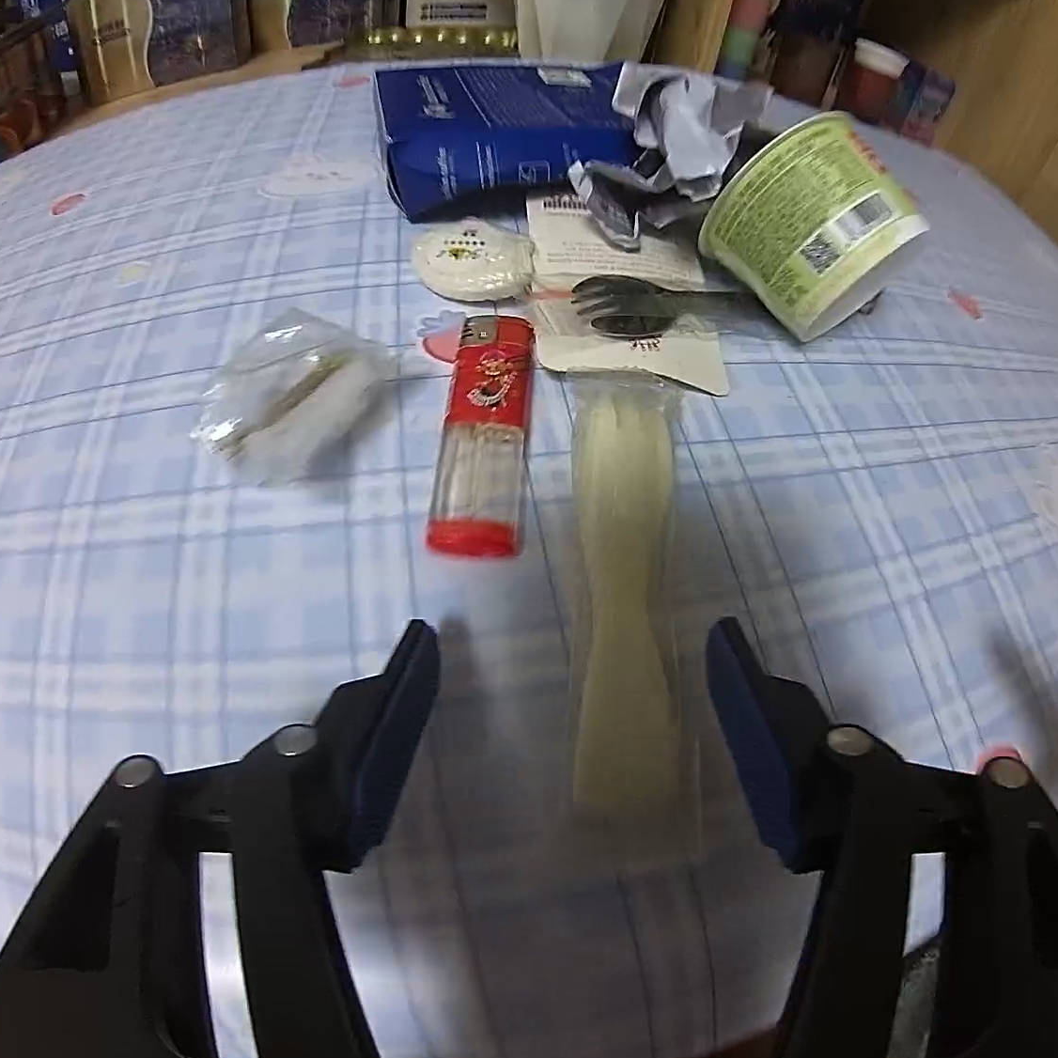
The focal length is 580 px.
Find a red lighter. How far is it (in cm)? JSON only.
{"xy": [478, 438], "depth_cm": 15.7}
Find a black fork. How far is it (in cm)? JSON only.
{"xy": [629, 311], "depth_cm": 18.9}
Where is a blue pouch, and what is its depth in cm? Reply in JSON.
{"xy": [499, 128], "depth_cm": 20.7}
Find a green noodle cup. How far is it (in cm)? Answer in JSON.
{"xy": [809, 222], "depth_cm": 16.5}
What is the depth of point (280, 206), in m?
0.229
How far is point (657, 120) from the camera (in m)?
0.166
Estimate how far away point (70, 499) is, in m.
0.133
